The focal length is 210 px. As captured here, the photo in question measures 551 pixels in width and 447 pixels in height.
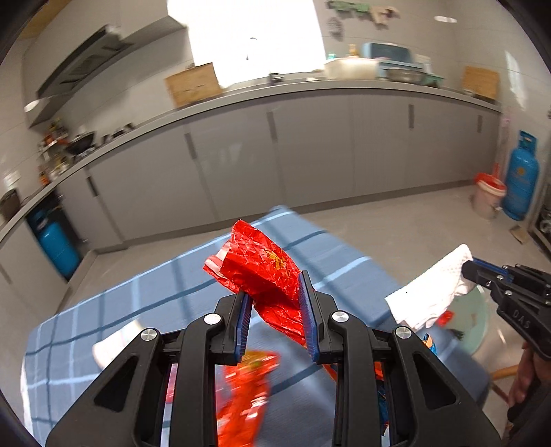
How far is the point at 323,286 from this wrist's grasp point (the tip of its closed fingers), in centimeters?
19.9

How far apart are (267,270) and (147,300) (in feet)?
1.11

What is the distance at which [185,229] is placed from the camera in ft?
4.33

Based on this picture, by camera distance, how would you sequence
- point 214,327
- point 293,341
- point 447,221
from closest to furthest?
point 214,327 → point 293,341 → point 447,221

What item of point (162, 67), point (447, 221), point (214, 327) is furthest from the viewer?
point (162, 67)

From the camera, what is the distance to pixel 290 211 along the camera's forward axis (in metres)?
0.49

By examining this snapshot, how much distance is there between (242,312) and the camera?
8.5 centimetres

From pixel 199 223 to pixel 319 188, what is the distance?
2.528 ft

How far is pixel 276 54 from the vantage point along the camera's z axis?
118.2 centimetres

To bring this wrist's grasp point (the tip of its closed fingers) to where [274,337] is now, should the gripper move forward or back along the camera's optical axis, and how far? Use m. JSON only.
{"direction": "forward", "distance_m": 0.123}

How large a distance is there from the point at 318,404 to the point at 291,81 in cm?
155.9

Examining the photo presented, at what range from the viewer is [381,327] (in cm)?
23.0

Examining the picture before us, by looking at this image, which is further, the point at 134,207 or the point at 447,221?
the point at 134,207

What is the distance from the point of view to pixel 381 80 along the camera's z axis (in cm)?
83.7

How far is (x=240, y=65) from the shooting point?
121.8 centimetres

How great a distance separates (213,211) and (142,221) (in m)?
0.53

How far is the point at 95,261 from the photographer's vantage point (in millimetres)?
1342

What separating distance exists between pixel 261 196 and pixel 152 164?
0.67m

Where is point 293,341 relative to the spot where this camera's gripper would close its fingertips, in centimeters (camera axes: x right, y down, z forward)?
(2.7, 11.5, 11.4)

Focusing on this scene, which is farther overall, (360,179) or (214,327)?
(360,179)

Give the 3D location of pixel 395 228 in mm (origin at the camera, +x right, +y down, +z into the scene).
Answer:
(694, 16, 1065)

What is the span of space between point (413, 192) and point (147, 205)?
178.3 cm

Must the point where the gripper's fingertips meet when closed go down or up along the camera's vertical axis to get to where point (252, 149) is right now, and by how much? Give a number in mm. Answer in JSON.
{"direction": "up", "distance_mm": 429}

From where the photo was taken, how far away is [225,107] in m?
0.91

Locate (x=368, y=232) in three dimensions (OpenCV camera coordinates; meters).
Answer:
(0.525, 0.035, 1.090)

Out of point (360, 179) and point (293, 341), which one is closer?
point (293, 341)

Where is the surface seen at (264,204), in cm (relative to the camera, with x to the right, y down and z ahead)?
(-5.2, -12.9, 124.6)
